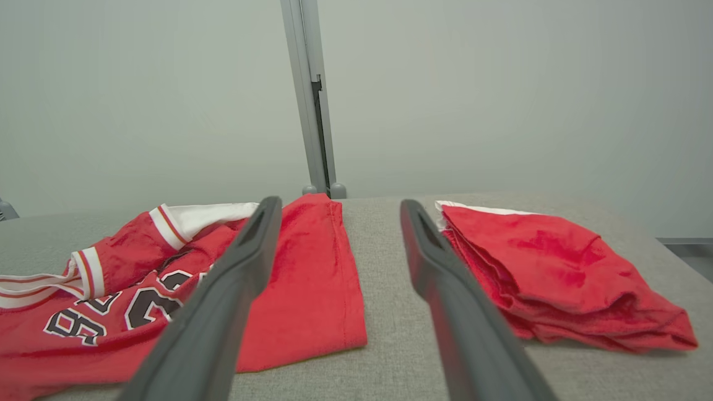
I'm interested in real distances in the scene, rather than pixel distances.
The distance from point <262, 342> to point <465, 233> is 0.190 metres.
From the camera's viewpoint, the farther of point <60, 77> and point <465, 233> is point <60, 77>.
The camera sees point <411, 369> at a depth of 0.216 metres.
